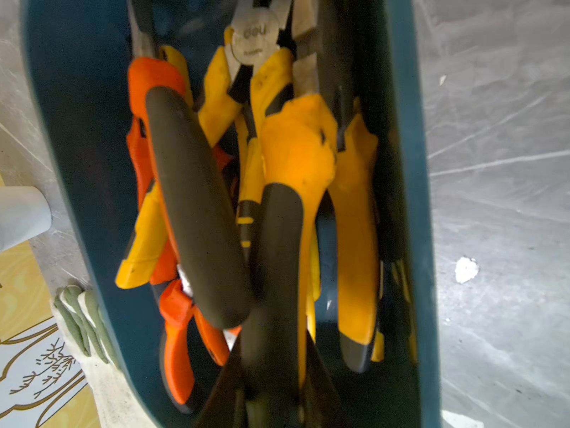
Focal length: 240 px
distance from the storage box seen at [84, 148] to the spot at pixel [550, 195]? The 3D distance between the storage box seen at [84, 148] and the spot at pixel [550, 195] comes to 22.5 cm.
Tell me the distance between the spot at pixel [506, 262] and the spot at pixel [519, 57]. Measured point to point, the spot at pixel [506, 262] and the spot at pixel [519, 57] are 8.3 cm apart.
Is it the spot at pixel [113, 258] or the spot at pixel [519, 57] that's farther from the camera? Comparing the spot at pixel [113, 258] with the spot at pixel [519, 57], the object at greater depth is the spot at pixel [113, 258].
